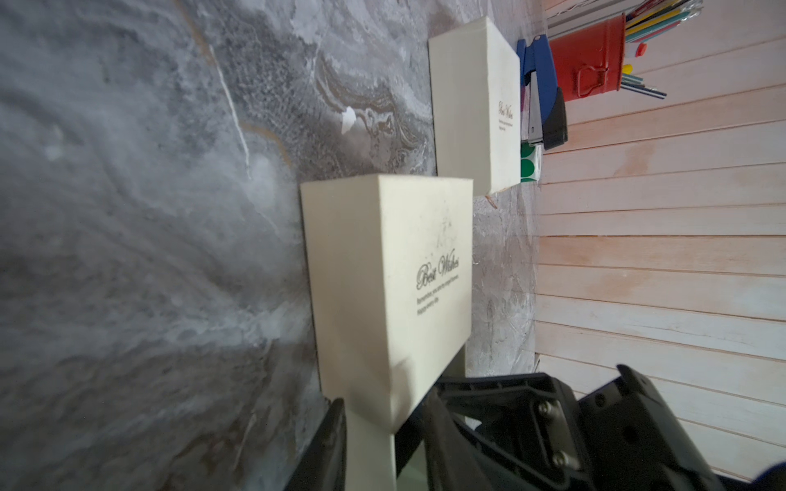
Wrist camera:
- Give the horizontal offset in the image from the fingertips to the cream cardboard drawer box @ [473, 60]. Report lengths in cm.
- Right: 5.0 cm.
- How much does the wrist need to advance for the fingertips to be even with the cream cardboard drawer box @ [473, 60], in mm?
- 123 mm.
